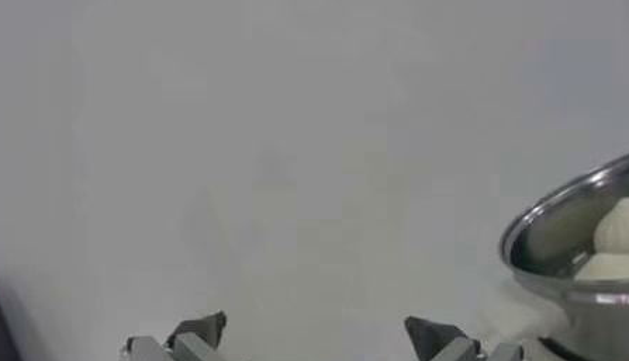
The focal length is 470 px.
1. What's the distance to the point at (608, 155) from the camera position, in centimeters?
67.9 centimeters
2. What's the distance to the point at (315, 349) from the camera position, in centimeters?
73.0 centimeters
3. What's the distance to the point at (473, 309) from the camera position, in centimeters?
70.6 centimeters
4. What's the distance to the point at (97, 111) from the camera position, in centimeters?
73.4 centimeters
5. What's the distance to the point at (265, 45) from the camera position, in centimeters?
70.7 centimeters
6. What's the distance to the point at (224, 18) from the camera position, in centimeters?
70.9 centimeters
